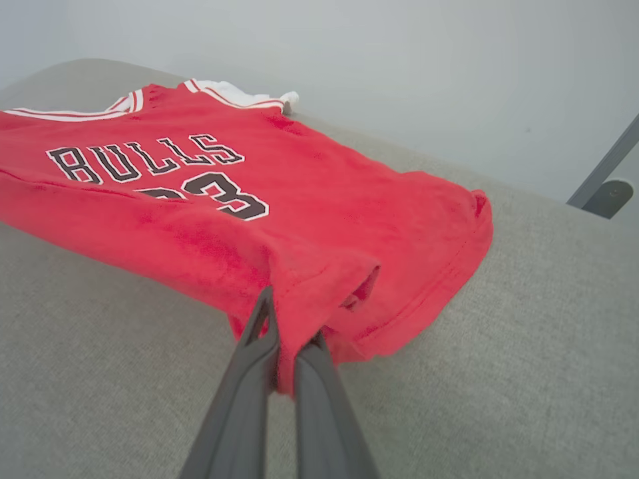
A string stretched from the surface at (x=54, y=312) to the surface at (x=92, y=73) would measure 17 inches.
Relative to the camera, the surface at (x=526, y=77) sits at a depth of 18 inches.
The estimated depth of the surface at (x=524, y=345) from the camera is 9 inches.
